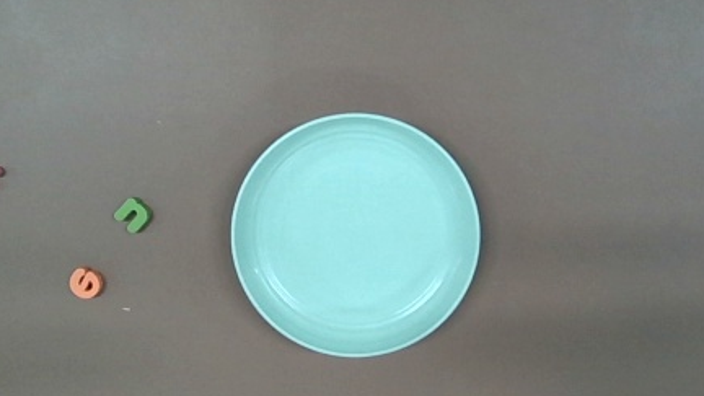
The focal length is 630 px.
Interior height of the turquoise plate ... 19 mm
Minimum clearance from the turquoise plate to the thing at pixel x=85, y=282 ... 120 mm
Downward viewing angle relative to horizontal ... 82 degrees
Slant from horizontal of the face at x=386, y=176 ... 3 degrees
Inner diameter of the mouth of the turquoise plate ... 187 mm
